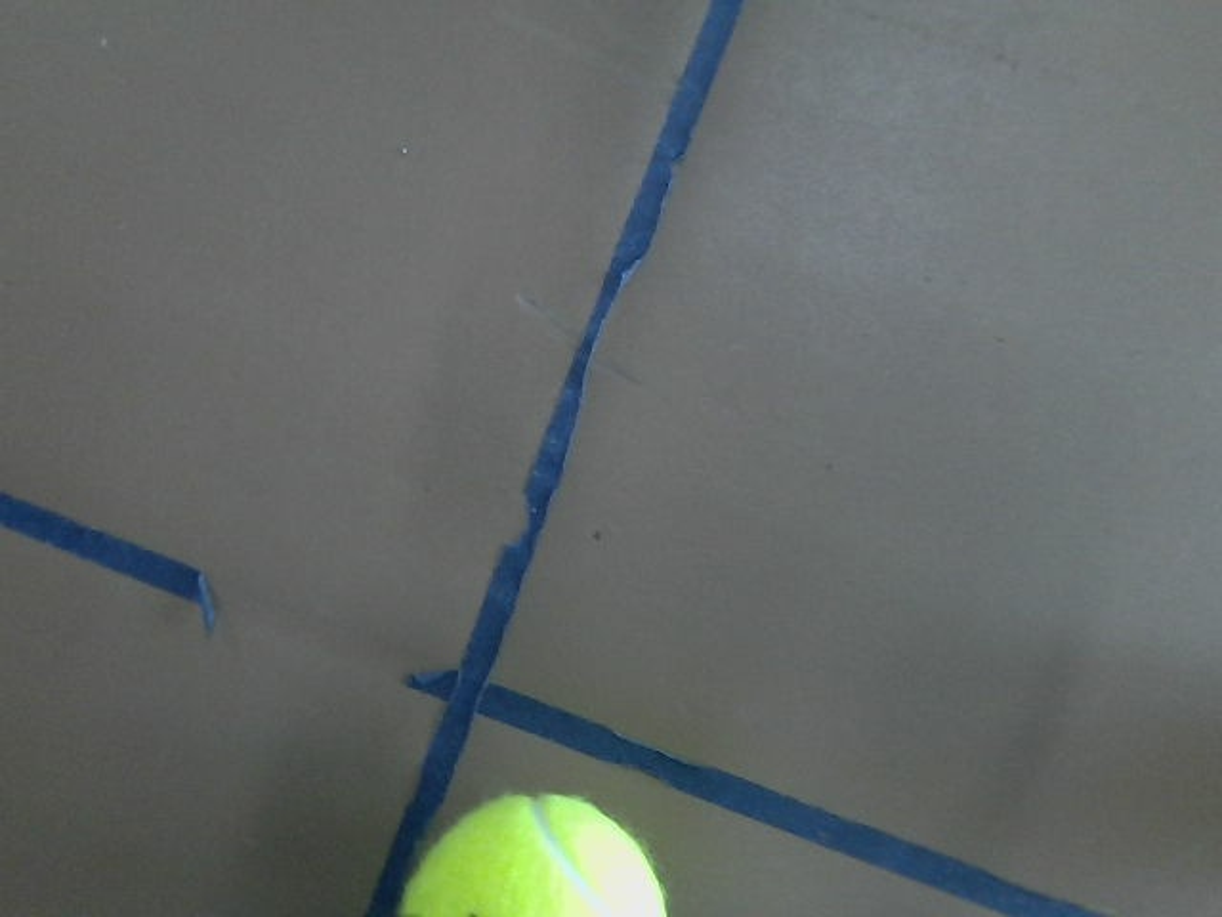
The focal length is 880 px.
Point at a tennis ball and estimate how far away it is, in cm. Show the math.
Position in the image: (527, 854)
Endpoints: (426, 855), (644, 855)
Size in the image = 644 - 426 = 218 px
True size: about 5.7 cm
Depth = focal length * true size / size in the image = 880 * 5.7 / 218 = 23.0 cm
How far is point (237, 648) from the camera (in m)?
0.28
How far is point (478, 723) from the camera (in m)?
0.27
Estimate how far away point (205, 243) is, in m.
0.29
